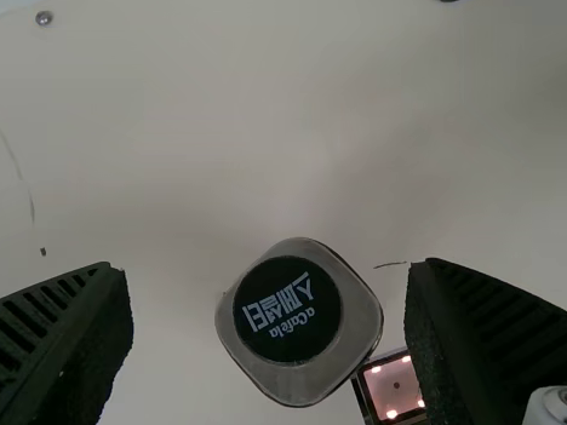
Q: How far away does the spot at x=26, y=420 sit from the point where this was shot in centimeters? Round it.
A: The camera is 7 centimeters from the spot at x=26, y=420.
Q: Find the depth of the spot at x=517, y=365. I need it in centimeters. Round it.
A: It's 8 centimeters away.
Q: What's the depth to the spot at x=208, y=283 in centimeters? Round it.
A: Estimated at 34 centimeters.
